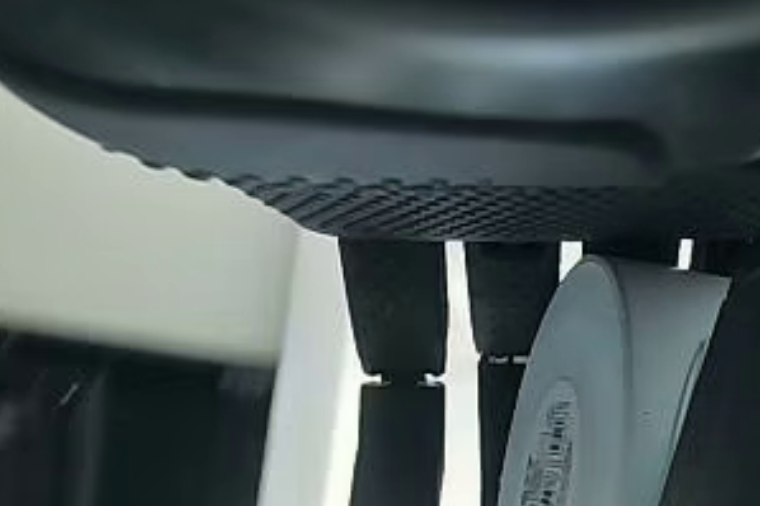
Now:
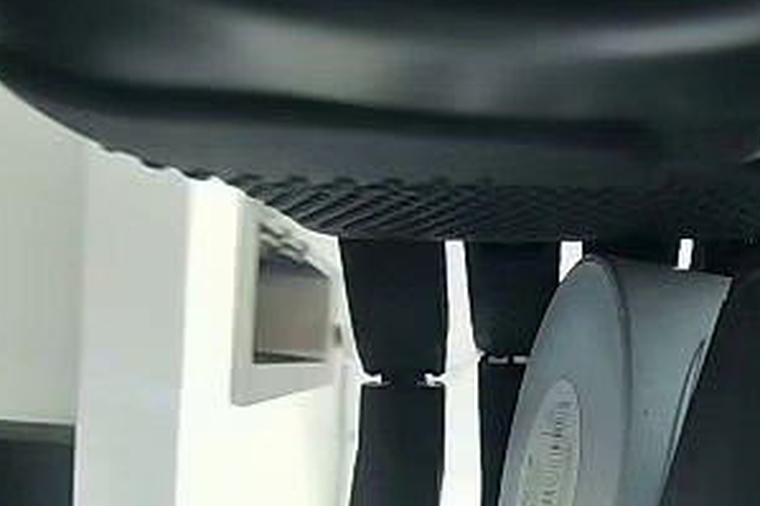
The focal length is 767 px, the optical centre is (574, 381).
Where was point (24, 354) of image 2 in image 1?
[232, 299]
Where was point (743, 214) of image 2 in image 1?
on the gripper
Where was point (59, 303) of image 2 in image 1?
[259, 267]
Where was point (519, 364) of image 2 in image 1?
on the gripper
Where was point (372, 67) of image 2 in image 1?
on the gripper
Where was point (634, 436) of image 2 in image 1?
on the gripper
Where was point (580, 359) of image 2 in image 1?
on the gripper
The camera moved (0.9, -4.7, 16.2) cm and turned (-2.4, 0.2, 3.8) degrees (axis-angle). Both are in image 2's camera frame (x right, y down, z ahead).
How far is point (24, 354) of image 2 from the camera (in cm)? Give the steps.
Match in image 1: (232, 299)
Lens distortion: small
Without the rotation = (232, 299) rotated by (2.4, -0.2, -3.8) degrees = (221, 289)
Disparity in x = 221 - 24 = 197 px
Pixels from centre = 221 - 574 = -353 px
Depth = (focal length · move right - pixels from centre · move ahead) / disparity = (767 · 0.9 - (-353) · 16.2) / 197 = (690.3 - (-5718.6)) / 197 = 6408.9 / 197 = 32.5 cm
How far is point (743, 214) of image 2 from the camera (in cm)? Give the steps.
Match in image 1: it moves with the camera, so can't triangulate
Depth by eye ≈ 9.6 cm
